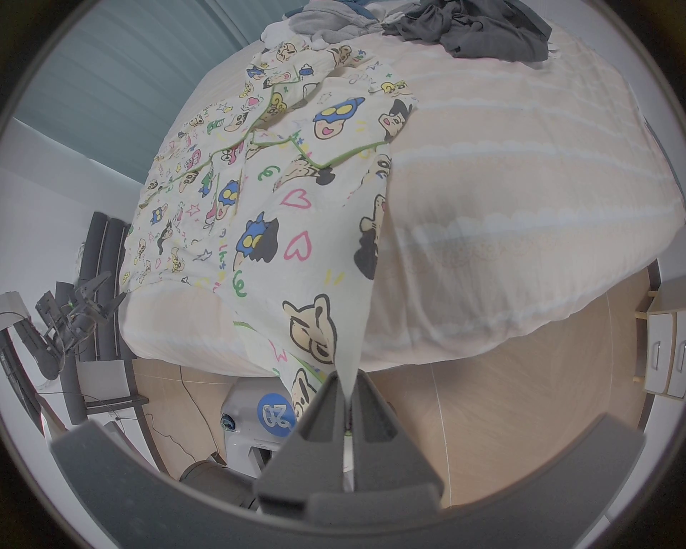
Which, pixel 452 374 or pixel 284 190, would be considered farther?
pixel 452 374

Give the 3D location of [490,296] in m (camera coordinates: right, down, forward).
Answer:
(0.109, 0.016, 0.114)

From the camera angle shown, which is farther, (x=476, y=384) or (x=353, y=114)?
(x=476, y=384)

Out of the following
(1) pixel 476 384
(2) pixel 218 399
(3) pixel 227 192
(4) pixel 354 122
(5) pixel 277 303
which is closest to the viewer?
(5) pixel 277 303

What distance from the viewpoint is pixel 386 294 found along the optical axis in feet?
0.430

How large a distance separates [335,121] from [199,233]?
0.651 feet

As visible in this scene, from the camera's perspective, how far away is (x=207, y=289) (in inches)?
6.63

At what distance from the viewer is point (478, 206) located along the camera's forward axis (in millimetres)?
118

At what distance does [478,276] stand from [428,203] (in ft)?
0.218

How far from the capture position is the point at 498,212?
113 mm

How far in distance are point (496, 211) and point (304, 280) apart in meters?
0.152

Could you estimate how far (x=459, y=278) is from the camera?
11.9 centimetres

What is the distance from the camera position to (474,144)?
0.126 m

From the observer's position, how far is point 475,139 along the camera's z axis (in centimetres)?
12.6

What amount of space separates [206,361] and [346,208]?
0.851 feet

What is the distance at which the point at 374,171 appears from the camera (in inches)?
5.22

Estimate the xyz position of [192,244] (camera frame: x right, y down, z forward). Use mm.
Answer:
(-187, -37, 190)

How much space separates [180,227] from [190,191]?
0.061m

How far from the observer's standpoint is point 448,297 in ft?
0.399

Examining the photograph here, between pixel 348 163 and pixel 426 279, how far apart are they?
0.115m

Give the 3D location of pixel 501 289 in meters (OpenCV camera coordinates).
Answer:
(0.117, 0.011, 0.111)

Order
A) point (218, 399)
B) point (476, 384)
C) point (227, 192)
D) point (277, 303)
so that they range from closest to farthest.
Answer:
point (277, 303) < point (227, 192) < point (476, 384) < point (218, 399)

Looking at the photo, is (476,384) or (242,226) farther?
(476,384)
